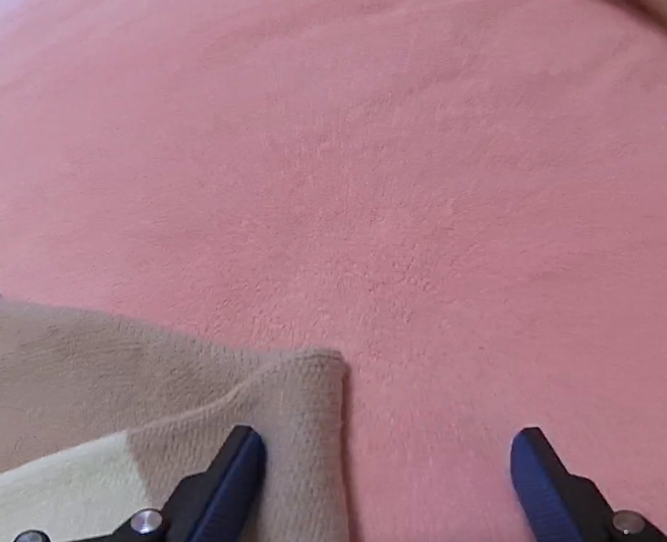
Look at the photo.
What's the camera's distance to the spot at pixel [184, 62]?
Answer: 0.263 metres.
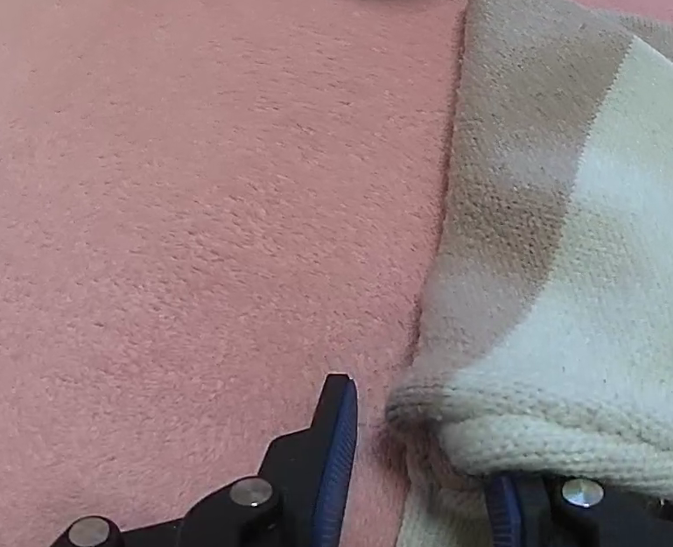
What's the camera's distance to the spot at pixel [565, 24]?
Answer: 0.162 metres.
